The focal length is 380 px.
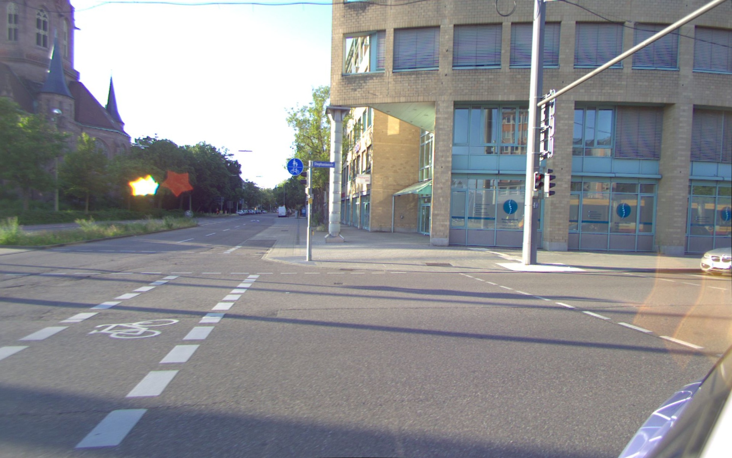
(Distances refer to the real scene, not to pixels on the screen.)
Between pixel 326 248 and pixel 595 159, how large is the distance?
1353 centimetres

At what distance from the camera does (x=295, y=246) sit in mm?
17721

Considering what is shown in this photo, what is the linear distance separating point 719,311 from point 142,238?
21934 millimetres

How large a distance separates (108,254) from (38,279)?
505cm

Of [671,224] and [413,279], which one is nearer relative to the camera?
[413,279]

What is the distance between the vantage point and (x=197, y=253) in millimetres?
14144

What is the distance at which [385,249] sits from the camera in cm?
1634

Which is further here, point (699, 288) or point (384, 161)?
point (384, 161)

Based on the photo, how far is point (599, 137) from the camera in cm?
1818

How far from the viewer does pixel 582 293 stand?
8.11m

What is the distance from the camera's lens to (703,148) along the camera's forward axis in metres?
18.3

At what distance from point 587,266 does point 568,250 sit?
158 inches

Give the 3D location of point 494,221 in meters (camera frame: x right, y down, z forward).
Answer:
(6.61, -0.14, 18.73)

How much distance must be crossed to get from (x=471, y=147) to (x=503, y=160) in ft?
13.6

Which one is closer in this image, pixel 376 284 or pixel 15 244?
pixel 376 284

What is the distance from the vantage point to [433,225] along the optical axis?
60.5ft

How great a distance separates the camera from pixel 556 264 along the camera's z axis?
13.4 m

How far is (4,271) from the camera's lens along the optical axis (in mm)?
8745

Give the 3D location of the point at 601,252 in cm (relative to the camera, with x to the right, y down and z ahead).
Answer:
(1048, 116, 1648)

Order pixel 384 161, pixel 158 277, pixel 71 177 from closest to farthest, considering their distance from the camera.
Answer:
pixel 158 277
pixel 384 161
pixel 71 177

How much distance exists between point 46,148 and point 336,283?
1696 inches

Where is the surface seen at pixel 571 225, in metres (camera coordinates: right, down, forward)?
(10.28, 0.04, 18.48)

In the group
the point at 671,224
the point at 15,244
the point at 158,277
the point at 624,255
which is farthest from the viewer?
the point at 671,224
